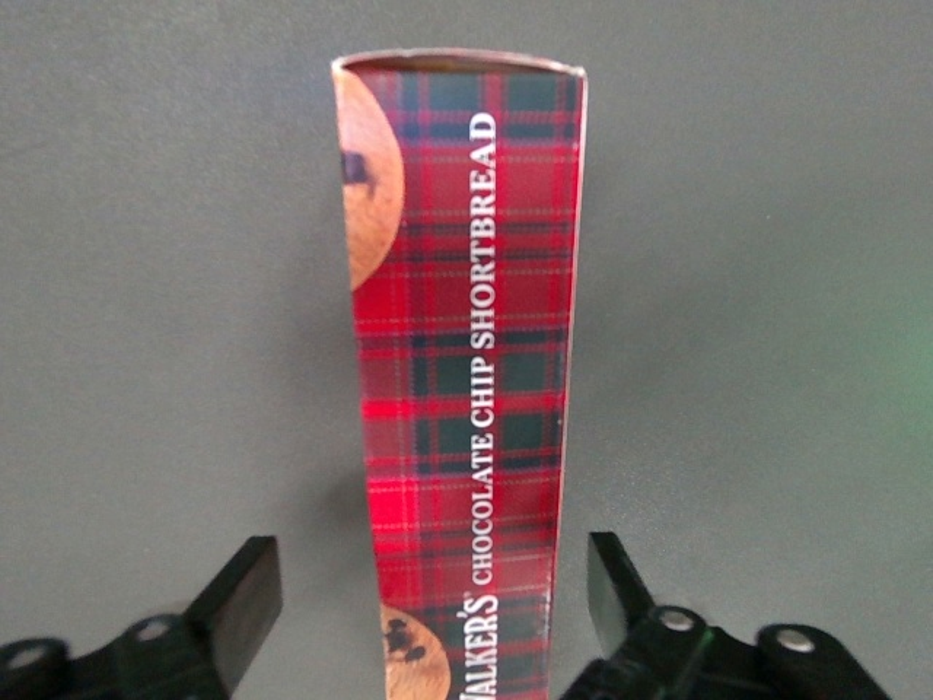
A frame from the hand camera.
> Looking at this photo, what's the depth of the red cookie box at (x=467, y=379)?
A. 6.5 inches B. 4.2 inches
B
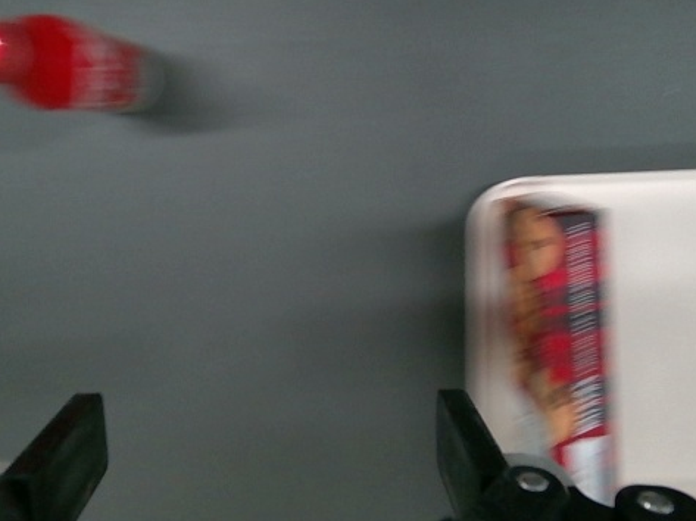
> Looking at this photo, what's the depth of the tray at (x=695, y=321)?
A. 16.9 inches B. 24.9 inches C. 36.7 inches D. 54.0 inches
A
